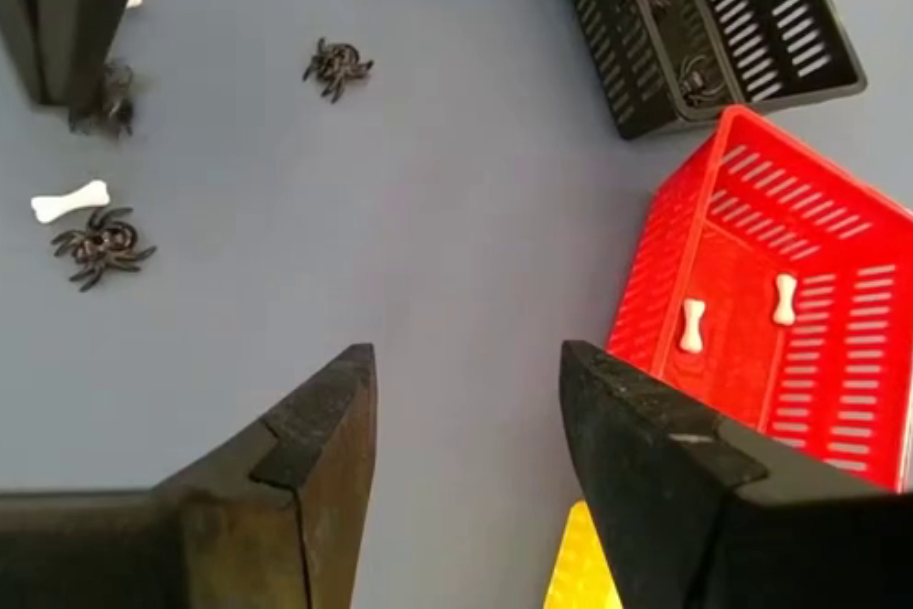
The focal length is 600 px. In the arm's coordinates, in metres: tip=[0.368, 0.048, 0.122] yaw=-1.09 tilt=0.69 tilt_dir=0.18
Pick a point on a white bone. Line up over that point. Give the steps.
White bone: at (52, 205)
Spot straight below the gripper: (356, 420)
Error right in the image: about -0.115 m
Error up in the image: about 0.071 m
Image right, in the arm's axes = (cos(yaw), sin(yaw)) = (cos(-1.09), sin(-1.09)) = (0.462, -0.887)
Image up, in the arm's axes = (-sin(yaw), cos(yaw)) = (0.887, 0.462)
Move = error right * image right + error up * image up = -0.115 * (0.462, -0.887) + 0.071 * (0.887, 0.462) = (0.010, 0.135) m
Target = tip + move = (0.368, 0.048) + (0.010, 0.135) = (0.378, 0.183) m
Distance to move = sqrt(0.010^2 + 0.135^2) = 0.135 m
Lined up before the move (within 0.02 m)? 0.135 >= 0.02, so no
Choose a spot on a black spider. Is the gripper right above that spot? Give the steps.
Black spider: at (335, 68)
Spot straight below the gripper: (356, 420)
Error right in the image: about -0.016 m
Error up in the image: about 0.147 m
Image right, in the arm's axes = (cos(yaw), sin(yaw)) = (cos(-1.09), sin(-1.09)) = (0.462, -0.887)
Image up, in the arm's axes = (-sin(yaw), cos(yaw)) = (0.887, 0.462)
Move = error right * image right + error up * image up = -0.016 * (0.462, -0.887) + 0.147 * (0.887, 0.462) = (0.123, 0.082) m
Target = tip + move = (0.368, 0.048) + (0.123, 0.082) = (0.491, 0.130) m
Distance to move = sqrt(0.123^2 + 0.082^2) = 0.148 m
Lined up (within 0.02 m)? 0.148 >= 0.02, so no
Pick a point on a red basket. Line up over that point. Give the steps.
Red basket: at (763, 214)
Spot straight below the gripper: (356, 420)
Error right in the image: about 0.188 m
Error up in the image: about 0.097 m
Image right, in the arm's axes = (cos(yaw), sin(yaw)) = (cos(-1.09), sin(-1.09)) = (0.462, -0.887)
Image up, in the arm's axes = (-sin(yaw), cos(yaw)) = (0.887, 0.462)
Move = error right * image right + error up * image up = 0.188 * (0.462, -0.887) + 0.097 * (0.887, 0.462) = (0.173, -0.122) m
Target = tip + move = (0.368, 0.048) + (0.173, -0.122) = (0.541, -0.074) m
Distance to move = sqrt(0.173^2 + (-0.122)^2) = 0.212 m
Lined up before the move (within 0.02 m)? 0.212 >= 0.02, so no
